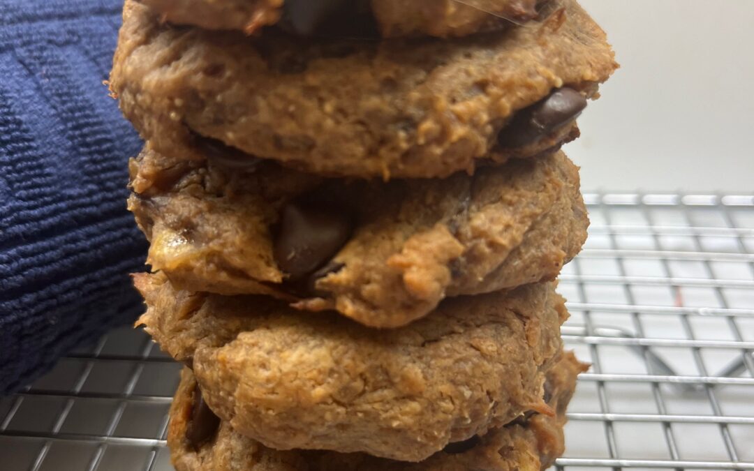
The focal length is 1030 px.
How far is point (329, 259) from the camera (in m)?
0.143
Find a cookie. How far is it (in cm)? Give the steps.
Location: (355, 234)
Opposite edges: (140, 226), (585, 237)
Size in the image = sqrt((585 - 140)^2 + (237 - 226)^2) = 445 px
Actual size ≈ 6.3 cm
Distance from the camera = focal length * actual size / size in the image = 1030 * 6.3 / 445 = 14.6 cm
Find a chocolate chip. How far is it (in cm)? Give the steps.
Location: (543, 118)
Opposite edges: (498, 142), (582, 95)
Size in the image = sqrt((582 - 498)^2 + (142 - 95)^2) = 96 px
Actual size ≈ 1.3 cm
Distance from the camera = focal length * actual size / size in the image = 1030 * 1.3 / 96 = 13.9 cm
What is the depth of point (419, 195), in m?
0.145
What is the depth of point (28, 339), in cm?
19.1
